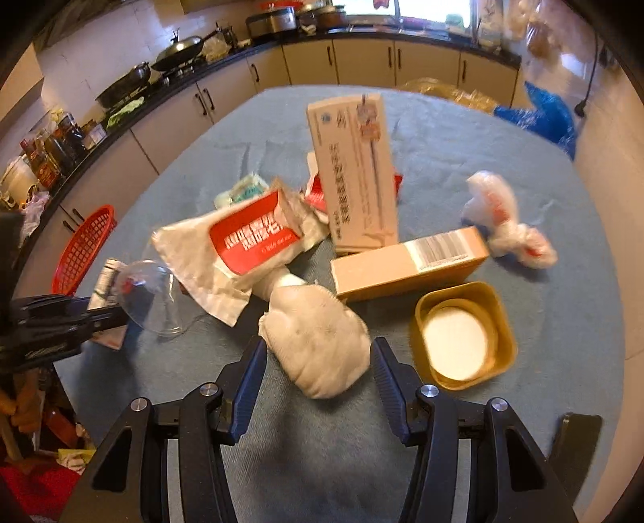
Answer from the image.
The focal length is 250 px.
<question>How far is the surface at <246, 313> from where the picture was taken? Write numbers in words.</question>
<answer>Eighteen centimetres.</answer>
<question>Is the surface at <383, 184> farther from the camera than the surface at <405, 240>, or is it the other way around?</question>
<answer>The surface at <405, 240>.</answer>
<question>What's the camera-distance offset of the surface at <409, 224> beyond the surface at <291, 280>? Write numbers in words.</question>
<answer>Four centimetres.</answer>
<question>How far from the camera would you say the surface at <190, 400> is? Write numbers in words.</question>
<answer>Seven centimetres.</answer>
